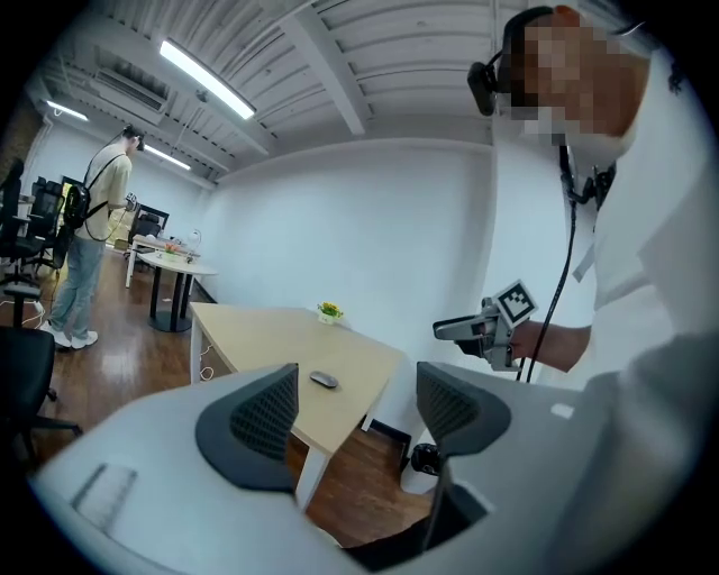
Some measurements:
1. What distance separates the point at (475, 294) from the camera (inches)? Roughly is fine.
The point at (475, 294) sits about 43 in away.
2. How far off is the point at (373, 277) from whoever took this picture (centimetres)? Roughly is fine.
The point at (373, 277) sits about 142 cm away.
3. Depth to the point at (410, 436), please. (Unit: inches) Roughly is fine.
Around 42 in.
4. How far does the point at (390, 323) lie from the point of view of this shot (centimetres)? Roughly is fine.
Maybe 131 cm.
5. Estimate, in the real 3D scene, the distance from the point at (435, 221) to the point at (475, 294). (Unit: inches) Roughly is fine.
Close to 26 in.
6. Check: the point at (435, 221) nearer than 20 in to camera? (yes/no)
no
